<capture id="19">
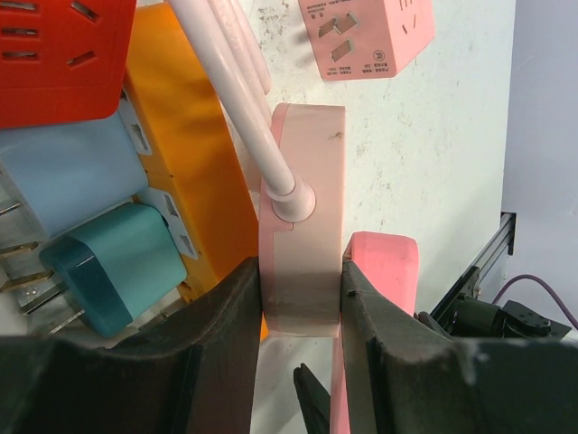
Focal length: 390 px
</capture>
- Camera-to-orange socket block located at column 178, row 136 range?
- 14.8cm
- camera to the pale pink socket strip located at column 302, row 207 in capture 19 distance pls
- 12.3cm
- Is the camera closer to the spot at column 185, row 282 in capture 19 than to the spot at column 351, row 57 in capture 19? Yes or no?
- yes
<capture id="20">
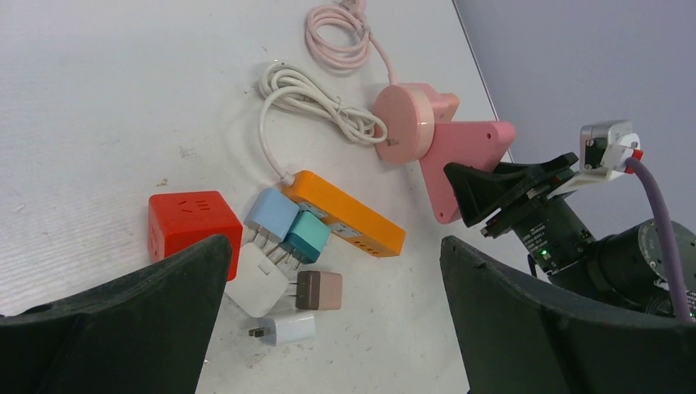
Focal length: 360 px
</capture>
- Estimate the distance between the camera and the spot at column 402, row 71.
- 58.3cm
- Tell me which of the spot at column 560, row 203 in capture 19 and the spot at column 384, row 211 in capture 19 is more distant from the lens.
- the spot at column 560, row 203 in capture 19
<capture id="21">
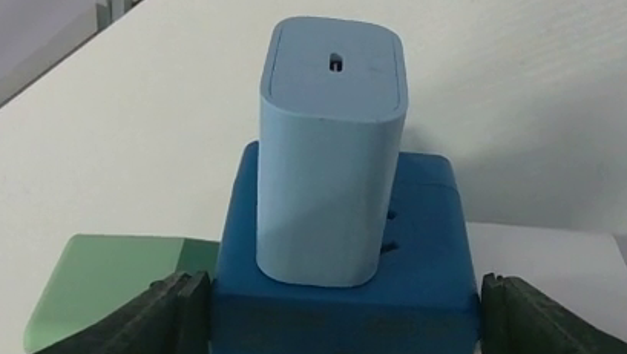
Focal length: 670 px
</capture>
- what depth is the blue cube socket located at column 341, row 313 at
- 13.0cm
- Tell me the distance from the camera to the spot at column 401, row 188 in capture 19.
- 38.8cm
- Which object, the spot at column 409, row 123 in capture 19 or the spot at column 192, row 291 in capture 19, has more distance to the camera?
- the spot at column 409, row 123 in capture 19
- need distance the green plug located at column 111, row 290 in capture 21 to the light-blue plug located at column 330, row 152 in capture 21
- 8.0cm
